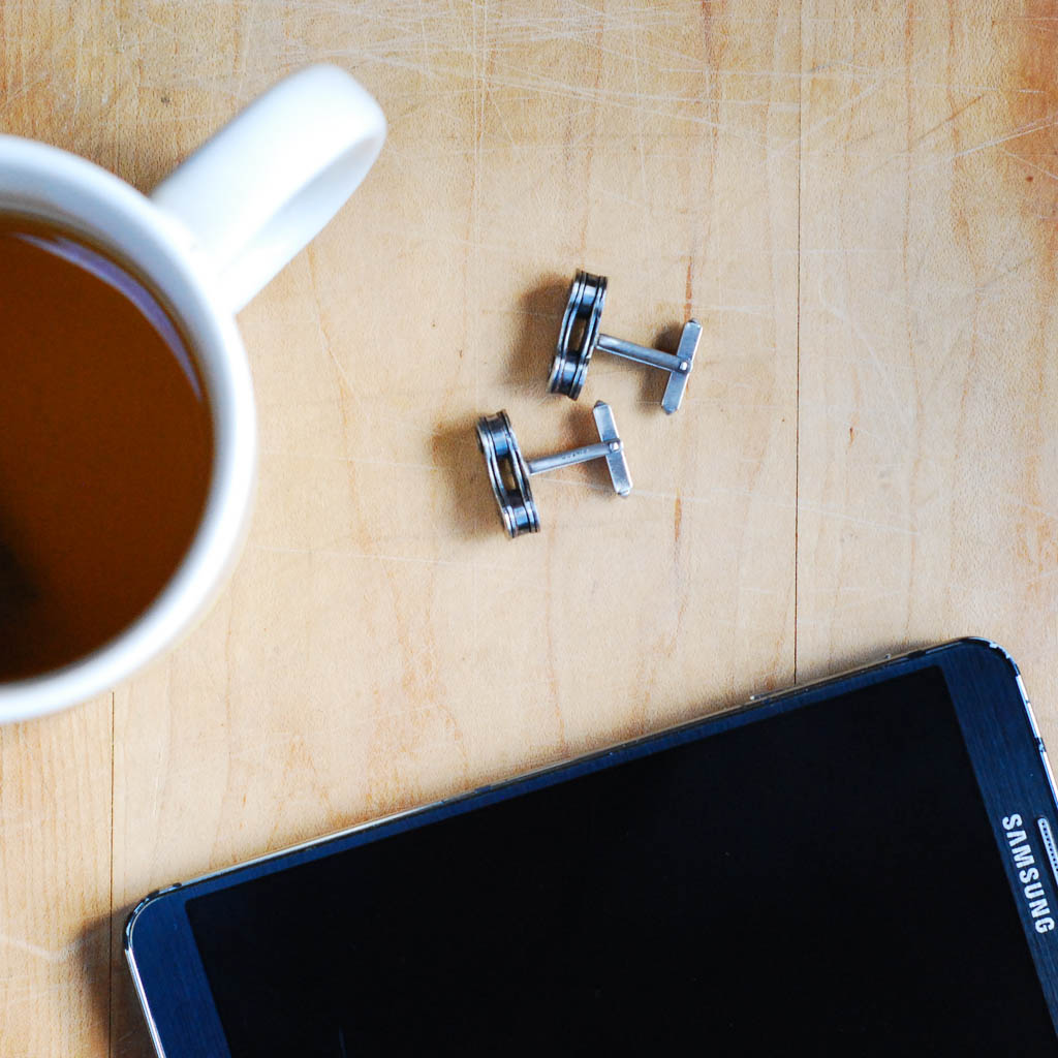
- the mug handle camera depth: 22.3 centimeters.
